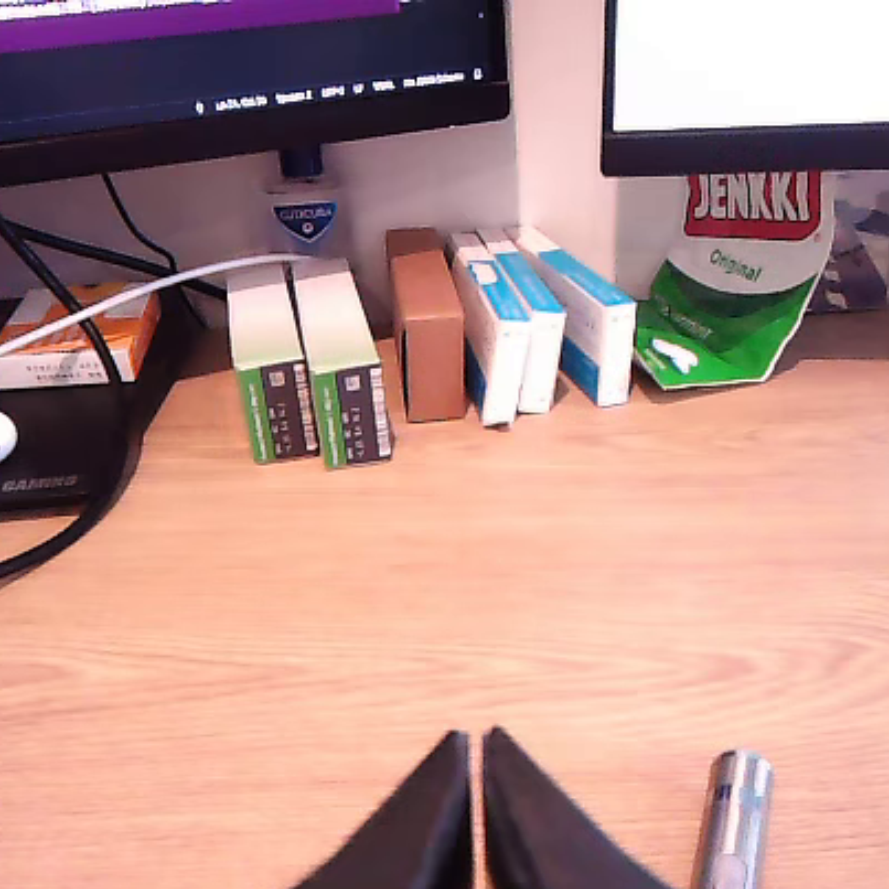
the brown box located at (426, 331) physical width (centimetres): 3.4
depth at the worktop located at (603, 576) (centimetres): 37.4
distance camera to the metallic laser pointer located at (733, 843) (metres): 0.260
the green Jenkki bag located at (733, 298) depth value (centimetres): 53.0
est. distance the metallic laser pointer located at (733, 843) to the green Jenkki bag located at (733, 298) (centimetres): 35.0
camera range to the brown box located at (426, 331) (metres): 0.465
